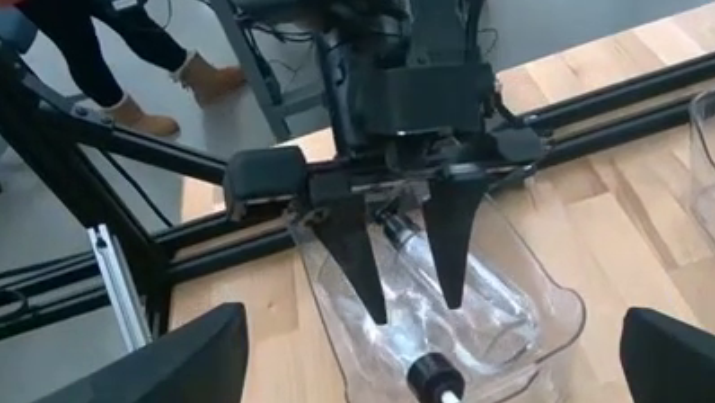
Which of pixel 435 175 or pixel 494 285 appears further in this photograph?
pixel 494 285

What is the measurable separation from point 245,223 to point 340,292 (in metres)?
0.260

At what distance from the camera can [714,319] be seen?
451mm

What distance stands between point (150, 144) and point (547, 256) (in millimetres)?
394

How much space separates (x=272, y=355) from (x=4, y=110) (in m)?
0.314

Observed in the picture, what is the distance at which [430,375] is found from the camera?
337 millimetres

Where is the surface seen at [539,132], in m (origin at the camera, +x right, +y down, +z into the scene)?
(0.210, -0.079, 0.659)

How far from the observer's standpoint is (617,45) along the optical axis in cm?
75.6

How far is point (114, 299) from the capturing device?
1.971 feet

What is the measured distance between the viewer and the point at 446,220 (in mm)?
347

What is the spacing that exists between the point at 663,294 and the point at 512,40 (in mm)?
2177

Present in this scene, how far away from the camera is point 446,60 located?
300 mm

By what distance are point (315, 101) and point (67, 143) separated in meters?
1.718

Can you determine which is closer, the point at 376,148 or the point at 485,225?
the point at 376,148

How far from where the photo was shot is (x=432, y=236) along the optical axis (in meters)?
0.349

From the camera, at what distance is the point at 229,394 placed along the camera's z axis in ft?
0.307

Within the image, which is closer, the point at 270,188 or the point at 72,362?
the point at 270,188

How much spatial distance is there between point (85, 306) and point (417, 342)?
46.1 centimetres

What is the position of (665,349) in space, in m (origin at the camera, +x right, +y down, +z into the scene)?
(0.050, 0.024, 0.089)

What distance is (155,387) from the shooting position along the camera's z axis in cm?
7.0

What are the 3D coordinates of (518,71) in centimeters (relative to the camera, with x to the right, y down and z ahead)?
(21.8, -17.5, 78.2)

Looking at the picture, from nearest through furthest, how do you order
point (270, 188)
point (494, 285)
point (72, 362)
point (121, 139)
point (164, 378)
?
point (164, 378), point (270, 188), point (494, 285), point (121, 139), point (72, 362)

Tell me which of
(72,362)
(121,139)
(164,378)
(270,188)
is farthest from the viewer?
(72,362)
